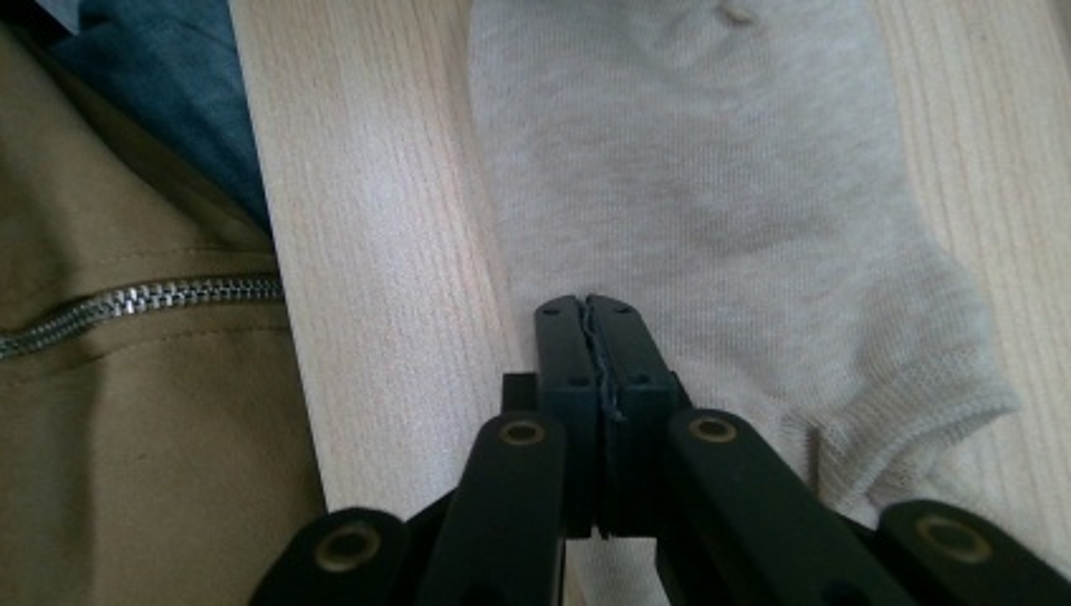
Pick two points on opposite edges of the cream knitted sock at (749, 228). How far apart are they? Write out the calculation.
Actual span ≈ 8.4 cm
Opposite edges: (521, 317), (903, 169)
Apparent span = √((903 − 521)² + (317 − 169)²) = 410 px
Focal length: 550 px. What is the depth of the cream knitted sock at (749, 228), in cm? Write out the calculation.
Distance = focal length × actual span / apparent span = 550 × 8.4 / 410 = 11.3 cm
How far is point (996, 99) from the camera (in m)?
0.112
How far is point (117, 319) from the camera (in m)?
0.139
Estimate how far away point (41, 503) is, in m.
0.127
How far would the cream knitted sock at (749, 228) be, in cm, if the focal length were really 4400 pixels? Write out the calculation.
Distance = focal length × actual span / apparent span = 4400 × 8.4 / 410 = 90.1 cm
